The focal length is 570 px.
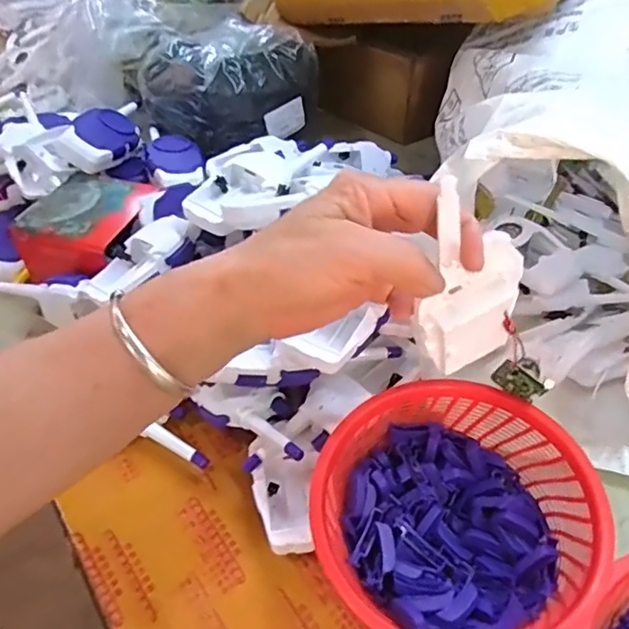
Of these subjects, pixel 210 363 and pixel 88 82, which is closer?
pixel 210 363

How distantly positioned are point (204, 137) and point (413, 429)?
467mm

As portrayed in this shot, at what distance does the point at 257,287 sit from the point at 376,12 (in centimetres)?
55.7

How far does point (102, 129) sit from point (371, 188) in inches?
19.35

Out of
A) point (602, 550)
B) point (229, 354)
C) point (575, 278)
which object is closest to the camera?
point (229, 354)

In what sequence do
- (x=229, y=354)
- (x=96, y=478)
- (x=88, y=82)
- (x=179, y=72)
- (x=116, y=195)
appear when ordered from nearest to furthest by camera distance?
(x=229, y=354)
(x=96, y=478)
(x=116, y=195)
(x=179, y=72)
(x=88, y=82)

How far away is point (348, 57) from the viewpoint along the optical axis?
0.769m

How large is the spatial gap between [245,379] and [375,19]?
507 mm

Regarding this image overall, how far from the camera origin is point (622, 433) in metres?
0.491

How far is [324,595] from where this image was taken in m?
0.406

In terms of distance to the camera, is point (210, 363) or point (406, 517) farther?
point (406, 517)

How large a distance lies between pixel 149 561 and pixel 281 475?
11.5 cm

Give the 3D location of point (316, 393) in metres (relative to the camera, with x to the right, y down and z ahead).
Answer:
(0.001, 0.064, 0.461)

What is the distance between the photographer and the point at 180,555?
1.395 ft

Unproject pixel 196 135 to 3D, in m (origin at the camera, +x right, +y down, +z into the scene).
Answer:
(-0.149, -0.226, 0.718)

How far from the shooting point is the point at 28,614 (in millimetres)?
1028

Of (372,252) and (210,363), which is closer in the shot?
(372,252)

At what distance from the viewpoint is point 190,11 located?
0.793 m

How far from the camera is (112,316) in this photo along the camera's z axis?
0.281 meters

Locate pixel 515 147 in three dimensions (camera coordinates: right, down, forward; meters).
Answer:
(0.114, -0.095, 0.325)

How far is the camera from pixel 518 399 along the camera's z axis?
0.409m

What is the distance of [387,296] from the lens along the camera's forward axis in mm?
335

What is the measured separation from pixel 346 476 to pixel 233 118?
1.565 ft
